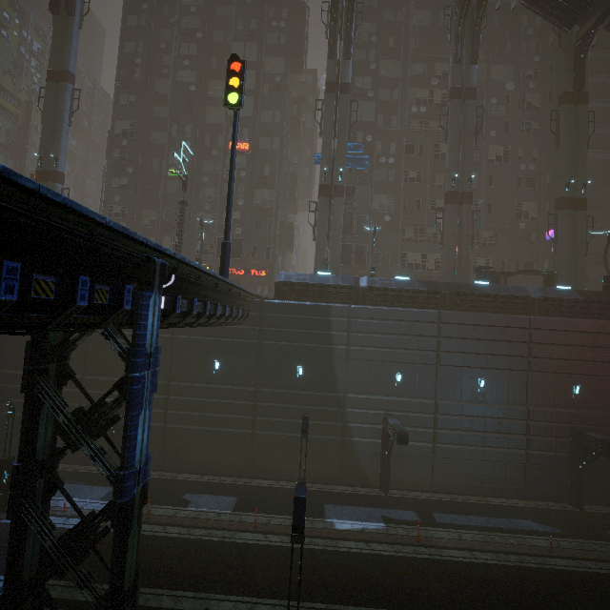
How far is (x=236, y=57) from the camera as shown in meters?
13.5

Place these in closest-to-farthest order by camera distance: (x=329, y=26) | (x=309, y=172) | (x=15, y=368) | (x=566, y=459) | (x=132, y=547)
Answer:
(x=132, y=547) → (x=566, y=459) → (x=15, y=368) → (x=329, y=26) → (x=309, y=172)

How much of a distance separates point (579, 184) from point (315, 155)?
72.0ft

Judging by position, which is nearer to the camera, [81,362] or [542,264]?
[81,362]

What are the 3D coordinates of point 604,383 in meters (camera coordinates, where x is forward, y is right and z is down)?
(20.19, 19.84, 5.20)

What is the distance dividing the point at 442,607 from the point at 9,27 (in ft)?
284

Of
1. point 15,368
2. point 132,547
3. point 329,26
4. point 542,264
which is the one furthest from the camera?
point 542,264

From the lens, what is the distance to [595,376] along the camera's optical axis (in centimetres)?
2022

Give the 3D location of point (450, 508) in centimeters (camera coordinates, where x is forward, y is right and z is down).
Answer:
(1831, 873, 1222)

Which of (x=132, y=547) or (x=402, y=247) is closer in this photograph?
(x=132, y=547)

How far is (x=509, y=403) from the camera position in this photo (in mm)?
20469

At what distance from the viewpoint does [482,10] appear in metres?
24.7

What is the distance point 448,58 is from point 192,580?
156 feet

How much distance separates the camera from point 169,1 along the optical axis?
34.4 meters

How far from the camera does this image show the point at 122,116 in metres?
32.2

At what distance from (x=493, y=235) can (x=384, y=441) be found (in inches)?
1025

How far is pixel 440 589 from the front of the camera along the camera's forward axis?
12.5 meters

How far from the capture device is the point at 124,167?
31.8 meters

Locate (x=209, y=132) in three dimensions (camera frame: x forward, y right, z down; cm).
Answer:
(3344, -1050, -1897)

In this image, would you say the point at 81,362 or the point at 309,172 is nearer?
the point at 81,362

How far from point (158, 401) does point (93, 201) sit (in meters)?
70.9

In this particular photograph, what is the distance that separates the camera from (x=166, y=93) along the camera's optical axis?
33938 mm

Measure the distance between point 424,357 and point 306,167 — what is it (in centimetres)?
3545
